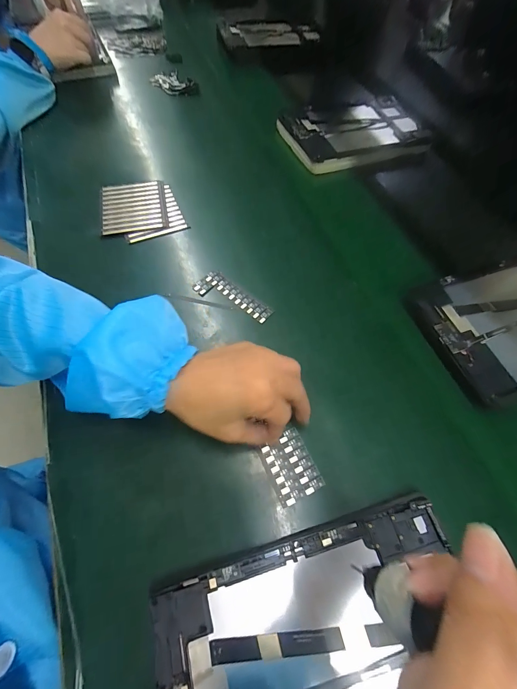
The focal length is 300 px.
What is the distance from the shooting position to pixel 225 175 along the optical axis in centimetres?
82.5

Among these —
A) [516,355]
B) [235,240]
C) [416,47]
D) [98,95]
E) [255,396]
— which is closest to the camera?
[255,396]

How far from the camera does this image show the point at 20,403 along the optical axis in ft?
1.44

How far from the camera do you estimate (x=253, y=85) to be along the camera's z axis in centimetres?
74.1

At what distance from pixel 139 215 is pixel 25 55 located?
328 millimetres

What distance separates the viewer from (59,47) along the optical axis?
501 mm

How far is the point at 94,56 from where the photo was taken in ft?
1.82

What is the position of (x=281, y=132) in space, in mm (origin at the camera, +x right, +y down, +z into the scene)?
(41, -384, 538)

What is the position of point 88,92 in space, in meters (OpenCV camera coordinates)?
(-0.336, -0.499, 0.588)

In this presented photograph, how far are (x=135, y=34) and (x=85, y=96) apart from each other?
0.27m

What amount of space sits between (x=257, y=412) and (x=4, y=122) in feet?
2.18

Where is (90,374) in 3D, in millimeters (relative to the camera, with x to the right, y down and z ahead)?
(-124, 22, 220)

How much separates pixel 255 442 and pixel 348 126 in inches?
23.54

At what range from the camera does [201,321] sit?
0.35m

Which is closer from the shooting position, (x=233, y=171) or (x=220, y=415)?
(x=220, y=415)

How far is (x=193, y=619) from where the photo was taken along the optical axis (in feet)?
0.73

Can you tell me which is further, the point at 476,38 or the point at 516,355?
the point at 476,38

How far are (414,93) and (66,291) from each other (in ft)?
3.33

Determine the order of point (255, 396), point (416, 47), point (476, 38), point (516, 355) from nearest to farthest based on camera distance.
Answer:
point (255, 396), point (516, 355), point (476, 38), point (416, 47)

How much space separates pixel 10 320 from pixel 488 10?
3.432 feet

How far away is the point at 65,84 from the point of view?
576mm

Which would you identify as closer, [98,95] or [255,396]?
[255,396]

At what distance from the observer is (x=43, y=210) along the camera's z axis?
2.145ft
